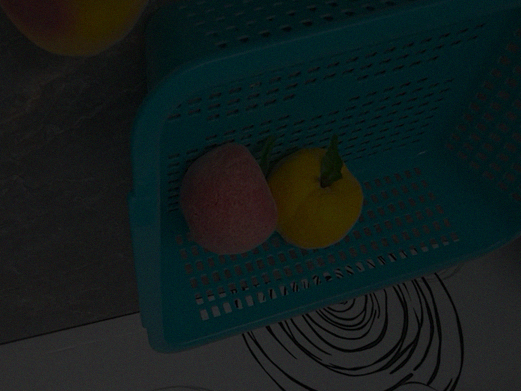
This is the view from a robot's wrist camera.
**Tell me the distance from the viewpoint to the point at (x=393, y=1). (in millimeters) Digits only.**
253

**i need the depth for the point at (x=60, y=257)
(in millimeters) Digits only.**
383

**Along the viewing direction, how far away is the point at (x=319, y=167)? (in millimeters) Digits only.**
395

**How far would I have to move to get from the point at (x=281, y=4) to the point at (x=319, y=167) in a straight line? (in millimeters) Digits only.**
161

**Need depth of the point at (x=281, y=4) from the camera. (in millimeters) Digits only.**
254

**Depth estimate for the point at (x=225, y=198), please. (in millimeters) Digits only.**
333

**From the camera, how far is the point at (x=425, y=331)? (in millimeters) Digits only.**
687

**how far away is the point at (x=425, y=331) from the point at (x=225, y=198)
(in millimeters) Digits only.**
462

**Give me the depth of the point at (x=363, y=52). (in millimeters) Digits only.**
377

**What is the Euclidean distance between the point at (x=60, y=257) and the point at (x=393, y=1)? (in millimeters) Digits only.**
303

